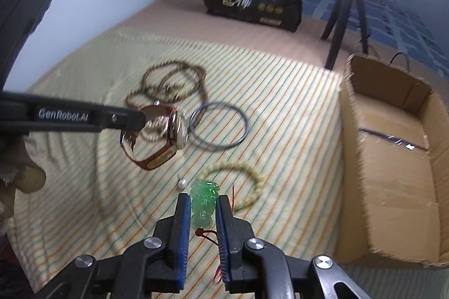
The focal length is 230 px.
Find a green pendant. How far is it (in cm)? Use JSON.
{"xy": [205, 203], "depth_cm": 12.1}
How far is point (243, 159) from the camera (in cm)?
23.6
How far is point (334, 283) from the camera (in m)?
0.049
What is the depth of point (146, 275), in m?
0.063
